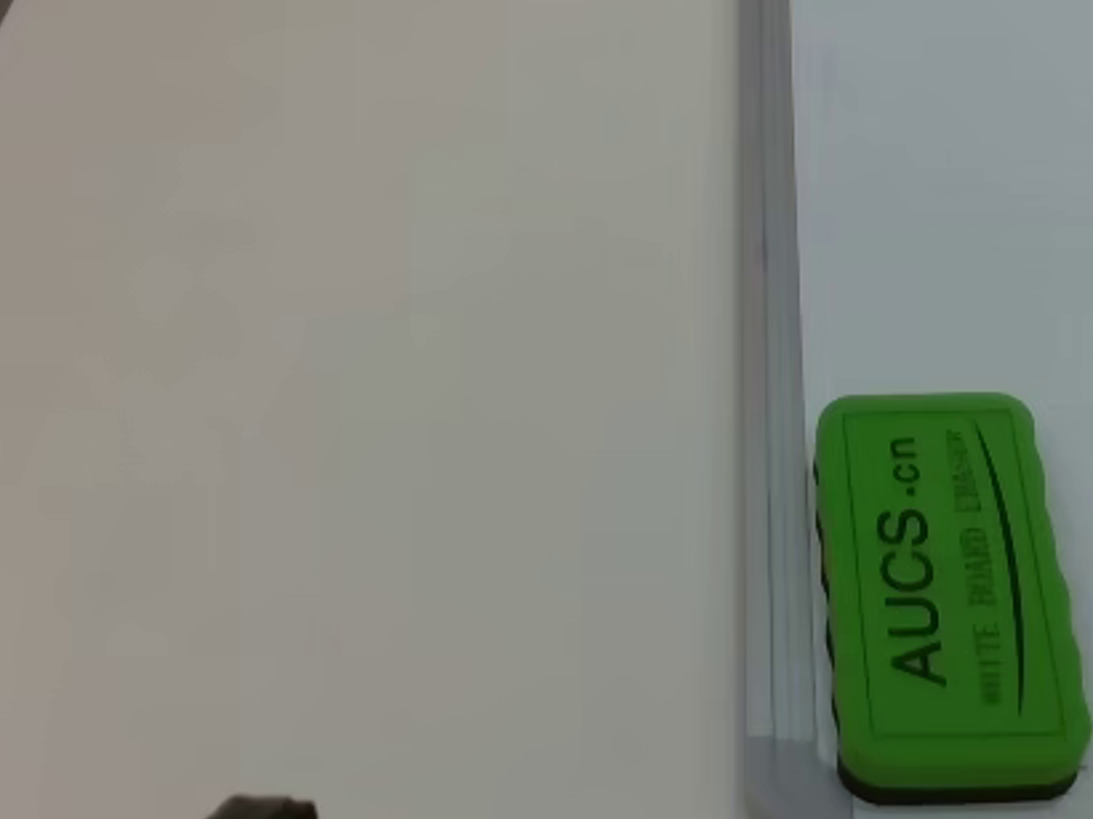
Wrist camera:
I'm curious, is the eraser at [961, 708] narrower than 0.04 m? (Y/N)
N

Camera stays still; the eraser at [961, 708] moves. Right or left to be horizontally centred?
left

